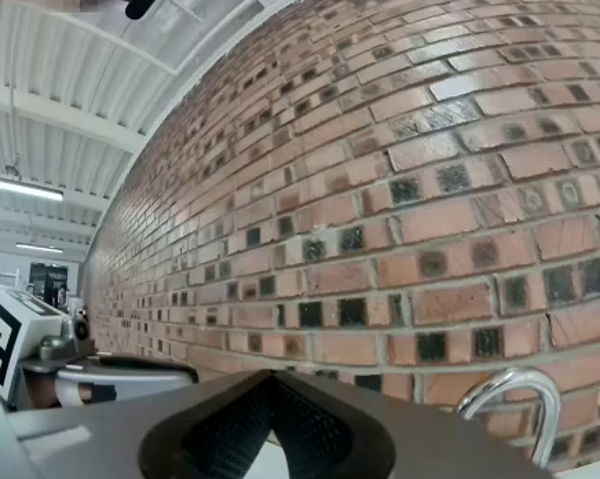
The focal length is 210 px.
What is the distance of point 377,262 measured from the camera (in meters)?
0.323

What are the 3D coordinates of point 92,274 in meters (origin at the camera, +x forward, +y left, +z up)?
(2.356, 3.308, -0.450)

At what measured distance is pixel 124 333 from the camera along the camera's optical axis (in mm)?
942

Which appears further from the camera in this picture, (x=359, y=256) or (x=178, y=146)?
(x=178, y=146)

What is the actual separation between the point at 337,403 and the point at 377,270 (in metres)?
0.276

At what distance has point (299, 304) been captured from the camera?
1.232ft

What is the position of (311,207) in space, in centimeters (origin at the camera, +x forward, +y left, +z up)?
(41.1, -2.3, 6.4)

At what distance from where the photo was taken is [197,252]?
599 millimetres

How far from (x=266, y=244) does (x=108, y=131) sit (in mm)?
2411

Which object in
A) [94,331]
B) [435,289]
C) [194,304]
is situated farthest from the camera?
[94,331]

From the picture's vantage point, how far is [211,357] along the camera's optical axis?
47.2 centimetres

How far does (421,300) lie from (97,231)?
457.3 centimetres

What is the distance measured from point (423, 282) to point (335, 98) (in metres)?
0.427

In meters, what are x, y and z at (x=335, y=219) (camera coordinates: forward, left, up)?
(0.379, -0.063, 0.036)

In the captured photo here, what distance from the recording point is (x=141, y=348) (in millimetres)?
757

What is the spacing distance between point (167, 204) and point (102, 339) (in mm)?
1929

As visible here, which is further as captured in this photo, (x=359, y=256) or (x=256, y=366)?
(x=256, y=366)

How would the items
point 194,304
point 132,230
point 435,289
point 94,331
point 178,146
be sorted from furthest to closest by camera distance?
point 94,331 → point 132,230 → point 178,146 → point 194,304 → point 435,289

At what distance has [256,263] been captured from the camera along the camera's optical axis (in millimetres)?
455

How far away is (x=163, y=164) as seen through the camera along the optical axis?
3.280 ft

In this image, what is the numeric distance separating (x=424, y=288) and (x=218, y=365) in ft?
1.647

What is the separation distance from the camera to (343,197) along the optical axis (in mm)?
381

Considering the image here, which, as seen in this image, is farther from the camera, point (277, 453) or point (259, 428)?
point (277, 453)
